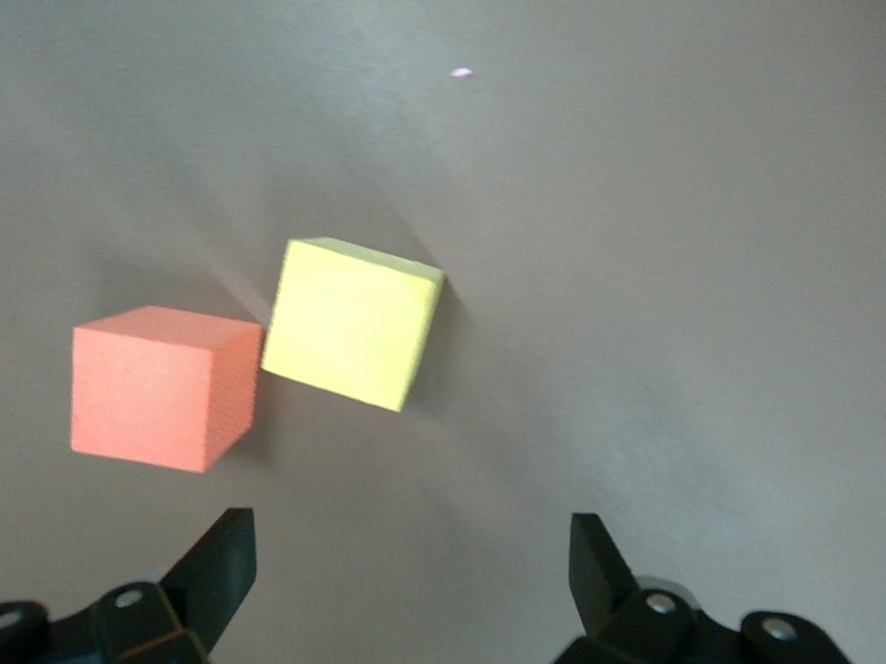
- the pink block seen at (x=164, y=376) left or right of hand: left
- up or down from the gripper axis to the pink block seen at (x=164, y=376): up
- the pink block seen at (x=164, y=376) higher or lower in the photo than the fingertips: higher
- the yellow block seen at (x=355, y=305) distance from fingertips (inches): 4.0
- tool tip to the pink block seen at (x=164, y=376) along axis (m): 0.076
